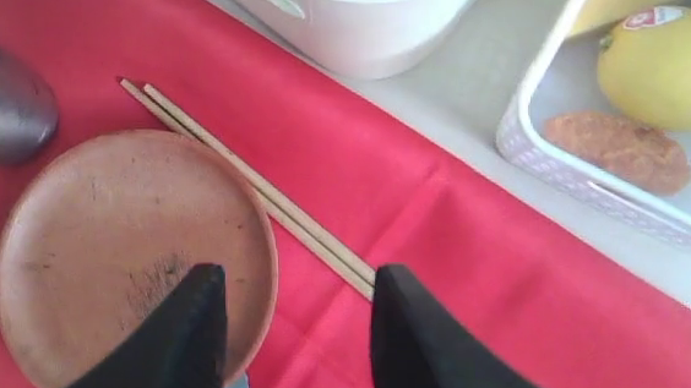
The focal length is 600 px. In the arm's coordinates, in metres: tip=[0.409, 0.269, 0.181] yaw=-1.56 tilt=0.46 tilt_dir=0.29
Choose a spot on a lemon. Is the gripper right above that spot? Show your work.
Lemon: pixel (654, 59)
Where the gripper would land: (343, 238)
Error right in the picture ≈ 0.138 m
Error up in the picture ≈ 0.085 m
Picture right, in the arm's axes = (cos(yaw), sin(yaw)) = (cos(-1.56), sin(-1.56)) = (0.011, -1.000)
Picture up, in the arm's axes = (-sin(yaw), cos(yaw)) = (1.000, 0.011)
Move = error right × picture right + error up × picture up = 0.138 × (0.011, -1.000) + 0.085 × (1.000, 0.011) = (0.087, -0.137) m
New position = tip + move = (0.409, 0.269) + (0.087, -0.137) = (0.496, 0.132) m
Length of the move = √(0.087² + (-0.137)²) = 0.162 m
Lined up (within 0.02 m)? 0.162 ≥ 0.02, so no
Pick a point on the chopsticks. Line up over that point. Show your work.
Chopsticks: pixel (254, 179)
Where the gripper would land: (343, 238)
Error right in the picture ≈ -0.048 m
Error up in the picture ≈ 0.030 m
Picture right, in the arm's axes = (cos(yaw), sin(yaw)) = (cos(-1.56), sin(-1.56)) = (0.011, -1.000)
Picture up, in the arm's axes = (-sin(yaw), cos(yaw)) = (1.000, 0.011)
Move = error right × picture right + error up × picture up = -0.048 × (0.011, -1.000) + 0.030 × (1.000, 0.011) = (0.029, 0.048) m
New position = tip + move = (0.409, 0.269) + (0.029, 0.048) = (0.438, 0.317) m
Length of the move = √(0.029² + 0.048²) = 0.056 m
Lined up before the move (within 0.02 m)? 0.056 ≥ 0.02, so no
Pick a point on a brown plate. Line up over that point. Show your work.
Brown plate: pixel (134, 251)
Where the gripper would land: (343, 238)
Error right in the picture ≈ -0.111 m
Error up in the picture ≈ -0.010 m
Picture right, in the arm's axes = (cos(yaw), sin(yaw)) = (cos(-1.56), sin(-1.56)) = (0.011, -1.000)
Picture up, in the arm's axes = (-sin(yaw), cos(yaw)) = (1.000, 0.011)
Move = error right × picture right + error up × picture up = -0.111 × (0.011, -1.000) + (-0.010) × (1.000, 0.011) = (-0.011, 0.111) m
New position = tip + move = (0.409, 0.269) + (-0.011, 0.111) = (0.398, 0.380) m
Length of the move = √((-0.011)² + 0.111²) = 0.112 m
Lined up before the move (within 0.02 m)? 0.112 ≥ 0.02, so no
